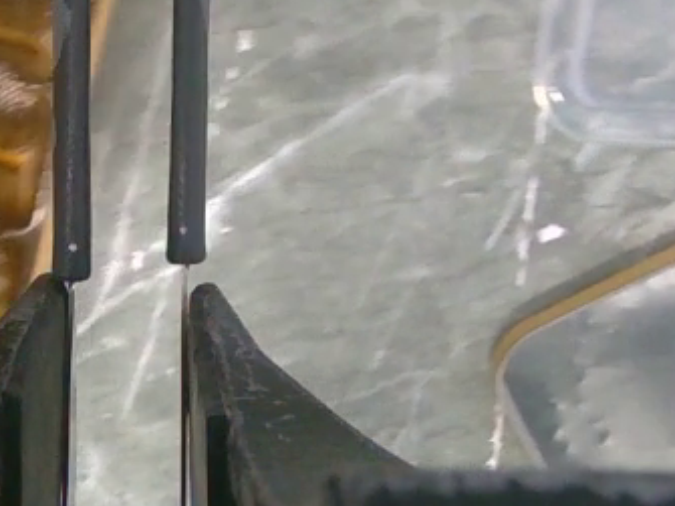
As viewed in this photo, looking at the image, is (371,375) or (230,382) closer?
(230,382)

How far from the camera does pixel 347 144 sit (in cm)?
29.5

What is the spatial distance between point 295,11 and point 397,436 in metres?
0.165

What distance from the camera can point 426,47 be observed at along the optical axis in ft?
0.943

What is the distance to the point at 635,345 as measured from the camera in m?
0.349

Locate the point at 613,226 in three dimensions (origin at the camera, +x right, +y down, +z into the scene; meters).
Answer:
(0.094, -0.010, 0.328)

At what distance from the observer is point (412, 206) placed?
0.309 meters

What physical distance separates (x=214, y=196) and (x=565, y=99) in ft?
0.396

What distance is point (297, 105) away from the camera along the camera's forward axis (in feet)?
0.936

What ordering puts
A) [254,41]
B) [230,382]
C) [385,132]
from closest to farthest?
[230,382] → [254,41] → [385,132]

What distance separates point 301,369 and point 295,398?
232 millimetres

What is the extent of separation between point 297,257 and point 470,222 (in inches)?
2.41

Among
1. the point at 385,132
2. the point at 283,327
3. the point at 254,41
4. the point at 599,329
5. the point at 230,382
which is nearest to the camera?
the point at 230,382

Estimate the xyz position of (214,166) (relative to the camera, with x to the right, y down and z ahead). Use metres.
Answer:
(-0.041, -0.029, 0.287)

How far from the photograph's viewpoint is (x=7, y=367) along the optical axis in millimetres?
96

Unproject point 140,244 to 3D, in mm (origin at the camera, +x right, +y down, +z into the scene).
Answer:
(-67, -3, 292)

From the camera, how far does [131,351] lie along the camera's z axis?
12.09 inches

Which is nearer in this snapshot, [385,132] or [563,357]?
[385,132]

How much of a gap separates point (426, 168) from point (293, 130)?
4.8 cm

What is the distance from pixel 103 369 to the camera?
30.7 centimetres

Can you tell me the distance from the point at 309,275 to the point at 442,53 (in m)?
0.087

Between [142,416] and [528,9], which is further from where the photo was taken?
[142,416]

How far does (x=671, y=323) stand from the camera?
1.144 feet
